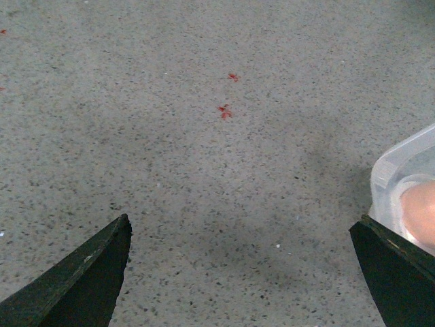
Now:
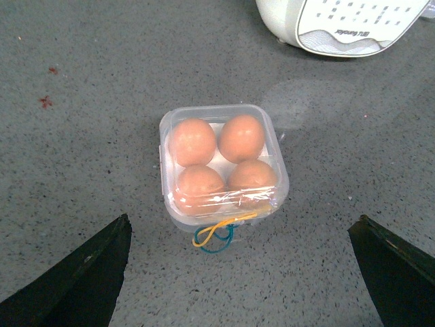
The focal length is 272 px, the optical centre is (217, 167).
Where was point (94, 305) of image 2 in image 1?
on the gripper
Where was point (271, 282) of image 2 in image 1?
out of view
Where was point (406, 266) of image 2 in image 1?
on the gripper
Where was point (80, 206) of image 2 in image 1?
[266, 257]
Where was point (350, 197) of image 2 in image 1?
out of view
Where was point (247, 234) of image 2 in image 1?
out of view
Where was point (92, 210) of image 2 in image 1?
[281, 268]
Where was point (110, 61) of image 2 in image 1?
[293, 76]
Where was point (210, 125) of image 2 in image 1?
out of view
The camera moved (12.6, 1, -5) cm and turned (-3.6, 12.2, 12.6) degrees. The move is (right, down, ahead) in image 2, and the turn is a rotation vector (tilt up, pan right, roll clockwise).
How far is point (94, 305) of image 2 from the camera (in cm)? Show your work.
Same point in image 1: it moves with the camera, so can't triangulate
Estimated depth ≈ 7.5 cm
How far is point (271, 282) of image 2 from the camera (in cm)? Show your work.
Same point in image 1: out of view, so can't triangulate
Estimated depth ≈ 23.3 cm
